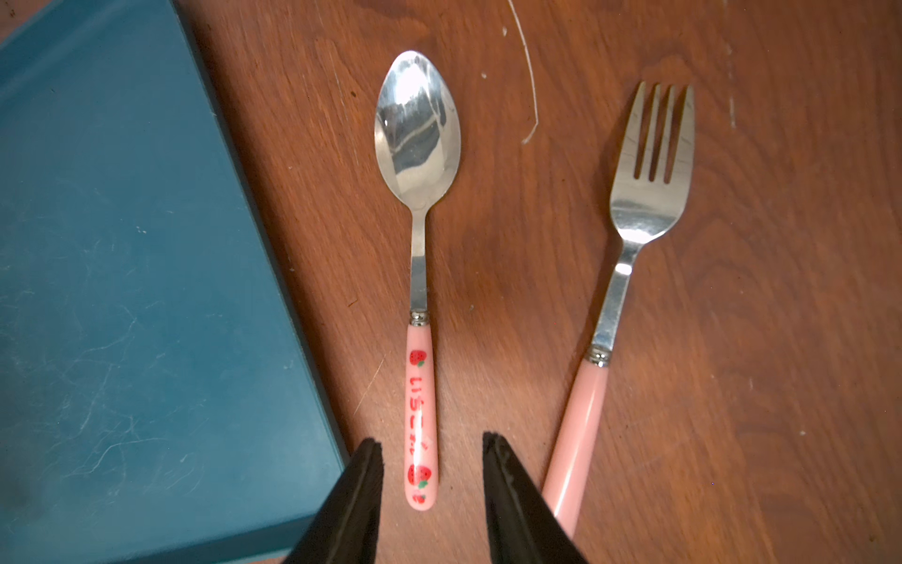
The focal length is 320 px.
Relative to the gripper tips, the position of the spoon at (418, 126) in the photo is higher.
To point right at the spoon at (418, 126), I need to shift 0.8 cm to the left and 8.2 cm up.
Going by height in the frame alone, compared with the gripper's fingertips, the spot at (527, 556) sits lower.
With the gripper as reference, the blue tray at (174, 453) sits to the left.
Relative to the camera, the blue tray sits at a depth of 17.0 cm.
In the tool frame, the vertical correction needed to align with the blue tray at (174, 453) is 6.8 cm down.
